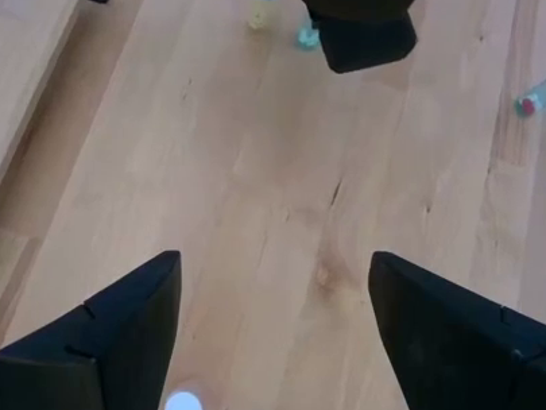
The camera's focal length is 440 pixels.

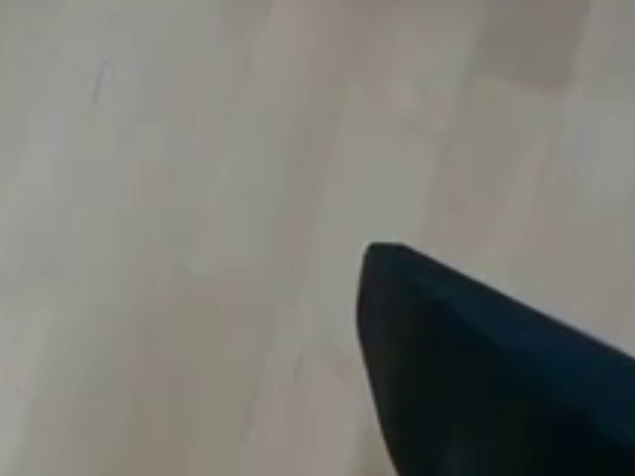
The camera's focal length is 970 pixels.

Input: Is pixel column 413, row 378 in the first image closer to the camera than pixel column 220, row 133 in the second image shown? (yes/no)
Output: yes
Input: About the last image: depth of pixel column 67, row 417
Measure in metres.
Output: around 0.430 m
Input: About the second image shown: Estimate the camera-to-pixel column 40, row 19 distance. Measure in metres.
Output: around 0.449 m
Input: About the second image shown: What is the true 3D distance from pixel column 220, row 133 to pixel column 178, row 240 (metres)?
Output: around 0.055 m
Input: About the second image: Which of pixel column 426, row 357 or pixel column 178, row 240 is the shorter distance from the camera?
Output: pixel column 426, row 357
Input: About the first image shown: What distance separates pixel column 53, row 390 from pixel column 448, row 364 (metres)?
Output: around 0.060 m
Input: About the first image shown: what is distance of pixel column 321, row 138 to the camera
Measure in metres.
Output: around 0.427 m
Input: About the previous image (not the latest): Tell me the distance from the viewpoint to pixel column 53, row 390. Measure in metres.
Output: around 0.047 m
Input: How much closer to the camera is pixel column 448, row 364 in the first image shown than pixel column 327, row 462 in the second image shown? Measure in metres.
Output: 0.373 m
